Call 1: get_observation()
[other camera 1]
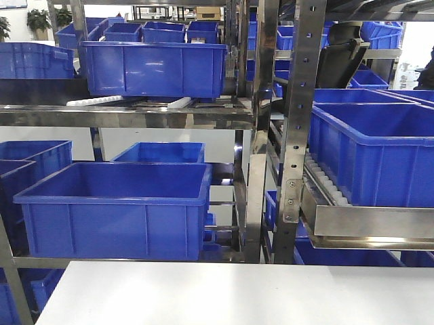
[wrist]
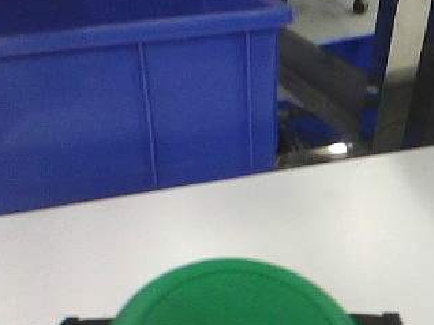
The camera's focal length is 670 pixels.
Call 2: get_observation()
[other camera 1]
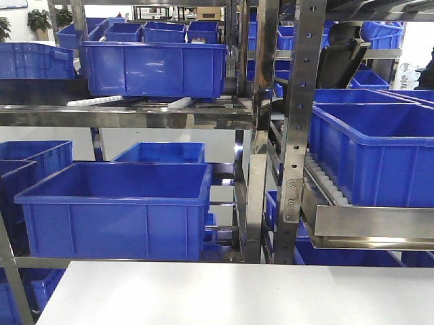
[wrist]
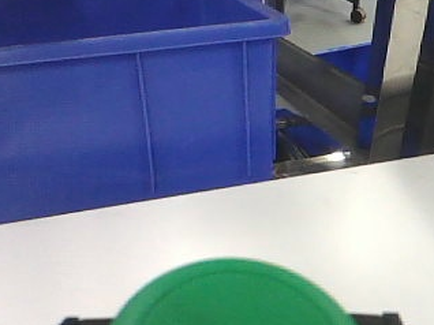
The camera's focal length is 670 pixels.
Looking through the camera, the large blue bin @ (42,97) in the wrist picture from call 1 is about 60.7 centimeters away.
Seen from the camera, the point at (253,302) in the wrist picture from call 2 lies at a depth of 9.7 centimeters.
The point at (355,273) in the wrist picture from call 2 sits 52.4 centimeters from the camera.
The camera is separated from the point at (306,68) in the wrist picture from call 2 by 97.9 centimeters.
